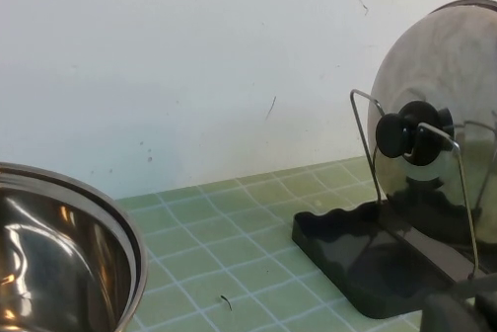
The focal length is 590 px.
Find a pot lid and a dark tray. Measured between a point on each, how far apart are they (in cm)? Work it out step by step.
Pot lid: at (469, 72), depth ≈ 47.6 cm
Dark tray: at (387, 267), depth ≈ 56.5 cm
Gap in the image plane ≈ 17.2 cm
Depth gap = 56.5 - 47.6 = 8.9 cm
Distance = √(gap in the image plane² + depth gap²) = √(17.2² + 8.9²) = 19.4 cm
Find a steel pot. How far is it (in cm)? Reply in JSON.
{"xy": [35, 260], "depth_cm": 42.0}
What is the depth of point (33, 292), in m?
0.430
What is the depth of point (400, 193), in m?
0.556
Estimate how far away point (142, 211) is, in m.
0.650
